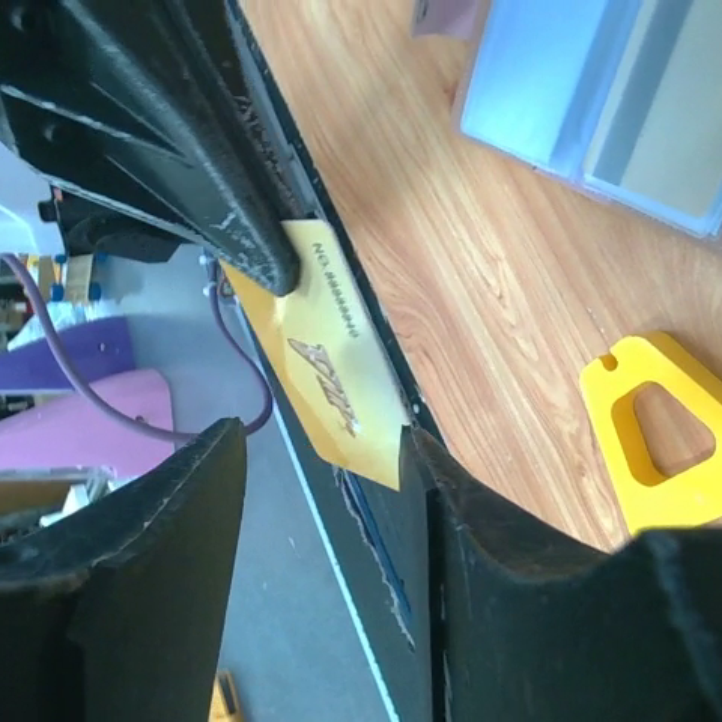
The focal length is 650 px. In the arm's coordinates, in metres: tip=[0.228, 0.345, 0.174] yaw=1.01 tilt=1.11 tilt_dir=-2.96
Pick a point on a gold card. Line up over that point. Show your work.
Gold card: at (313, 330)
Spot straight below the gripper: (655, 366)
Gap right in the picture: about -0.017 m
Gap up in the picture: about 0.023 m
Picture right, in the arm's axes = (cos(yaw), sin(yaw)) = (cos(1.01), sin(1.01)) = (0.532, 0.847)
Picture up, in the arm's axes = (-sin(yaw), cos(yaw)) = (-0.847, 0.532)
Move = gap right * picture right + gap up * picture up = -0.017 * (0.532, 0.847) + 0.023 * (-0.847, 0.532) = (-0.029, -0.002) m
Goal = tip + move = (0.228, 0.345) + (-0.029, -0.002) = (0.199, 0.343) m
Distance to move = sqrt((-0.029)^2 + (-0.002)^2) = 0.029 m
Lined up before moving (within 0.02 m)? 0.029 >= 0.02, so no
